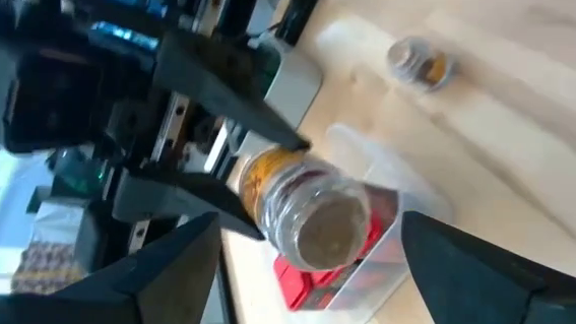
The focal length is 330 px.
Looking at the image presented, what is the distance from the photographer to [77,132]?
0.162m

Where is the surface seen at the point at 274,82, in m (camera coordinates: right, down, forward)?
(-0.020, -0.118, 0.493)

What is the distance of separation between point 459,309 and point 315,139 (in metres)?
0.444

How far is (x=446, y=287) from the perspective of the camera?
0.087 meters

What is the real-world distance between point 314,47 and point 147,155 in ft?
1.509

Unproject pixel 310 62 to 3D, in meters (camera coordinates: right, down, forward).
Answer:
(0.036, -0.161, 0.535)

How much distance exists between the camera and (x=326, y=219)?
112 mm

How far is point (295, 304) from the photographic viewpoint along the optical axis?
1.094ft

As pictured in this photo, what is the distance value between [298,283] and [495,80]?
10.43 inches

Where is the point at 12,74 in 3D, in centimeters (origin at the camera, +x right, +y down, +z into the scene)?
(-10.8, -3.4, 12.8)

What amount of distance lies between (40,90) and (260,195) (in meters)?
0.105

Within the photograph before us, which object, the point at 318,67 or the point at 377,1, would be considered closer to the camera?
the point at 377,1

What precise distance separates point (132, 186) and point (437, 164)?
27.7cm

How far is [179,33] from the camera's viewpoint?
152 mm

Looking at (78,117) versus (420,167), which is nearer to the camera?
(78,117)

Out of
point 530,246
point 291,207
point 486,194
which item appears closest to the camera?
point 291,207

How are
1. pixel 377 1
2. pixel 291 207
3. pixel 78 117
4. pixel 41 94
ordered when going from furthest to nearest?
pixel 377 1, pixel 78 117, pixel 41 94, pixel 291 207

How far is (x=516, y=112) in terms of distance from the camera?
0.272 m

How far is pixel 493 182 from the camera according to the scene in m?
0.276

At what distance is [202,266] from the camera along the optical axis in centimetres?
8.7

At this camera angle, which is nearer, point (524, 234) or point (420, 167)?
point (524, 234)

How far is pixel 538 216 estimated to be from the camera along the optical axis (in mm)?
242

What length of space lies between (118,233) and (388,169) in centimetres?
28.9
